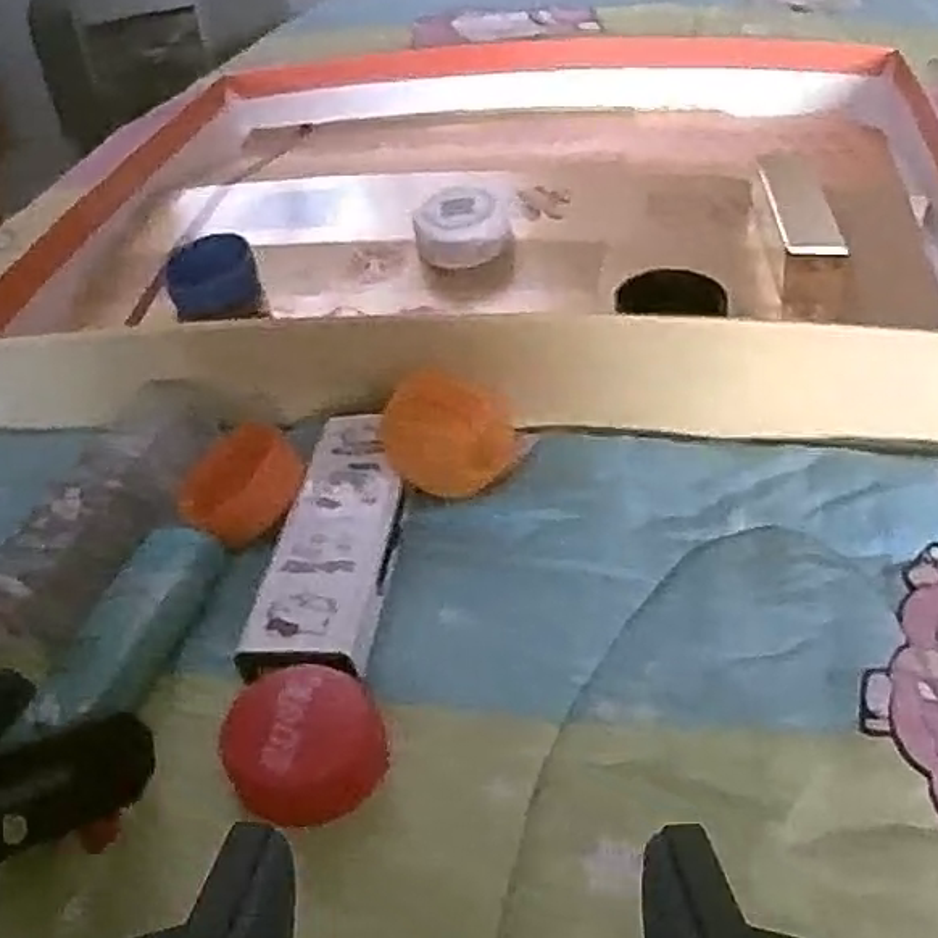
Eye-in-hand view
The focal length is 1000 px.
Q: how wide would u say the red bottle cap @ (300, 742) is
Measure in inches.
A: 1.1 inches.
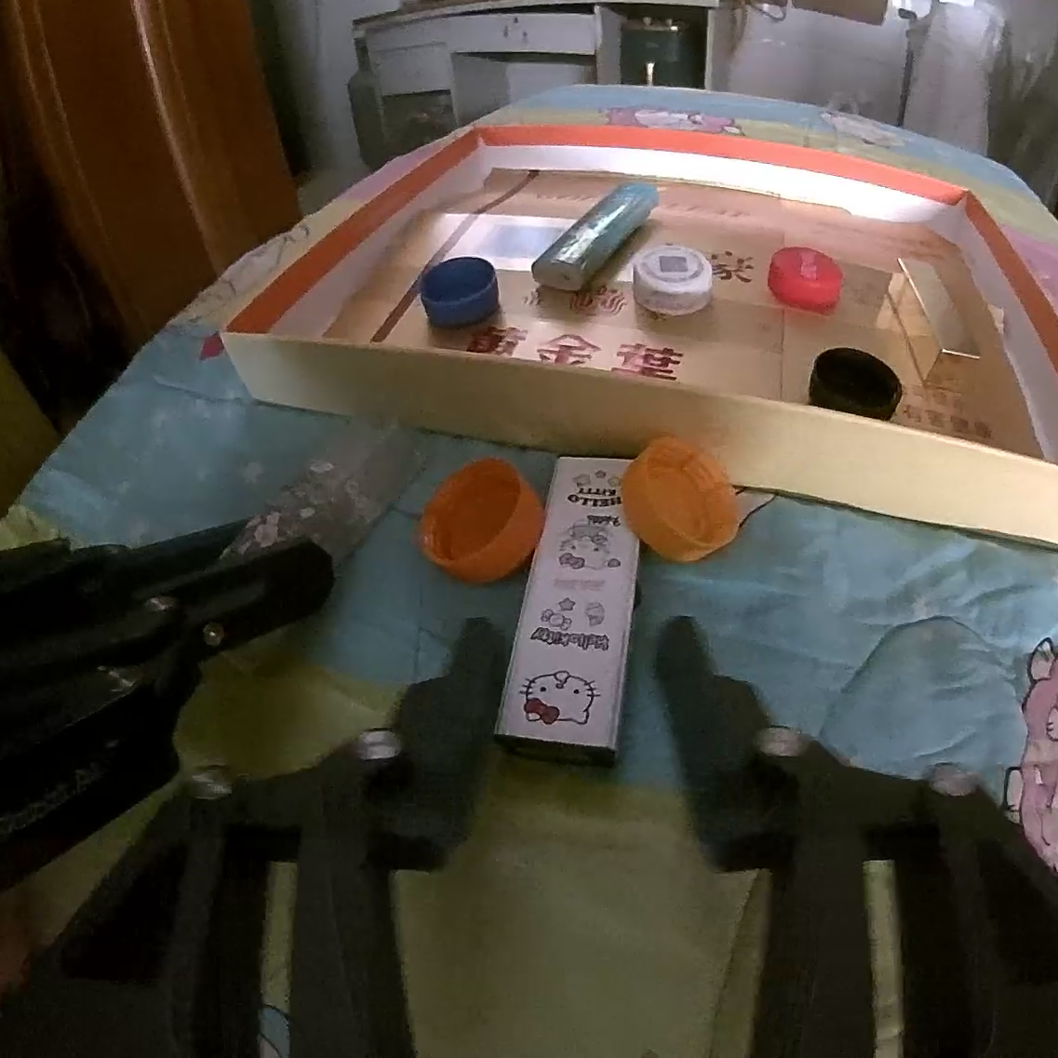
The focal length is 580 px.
Q: how wide would u say the Hello Kitty case @ (566, 677) is
Measure in inches.
A: 0.9 inches.
